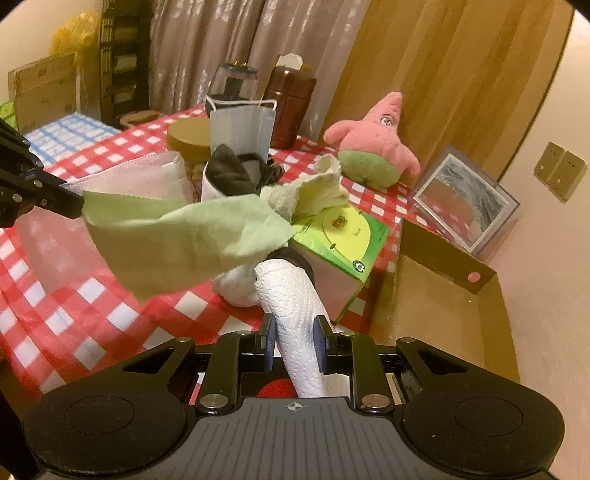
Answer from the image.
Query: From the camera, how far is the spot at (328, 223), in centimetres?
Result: 30.8 centimetres.
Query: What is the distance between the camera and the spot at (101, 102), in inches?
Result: 58.7 inches.
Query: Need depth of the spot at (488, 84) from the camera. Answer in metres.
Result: 0.461 metres.
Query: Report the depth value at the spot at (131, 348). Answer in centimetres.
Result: 22.4 centimetres.
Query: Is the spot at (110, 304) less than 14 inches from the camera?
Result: Yes.
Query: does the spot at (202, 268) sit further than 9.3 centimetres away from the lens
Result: Yes.
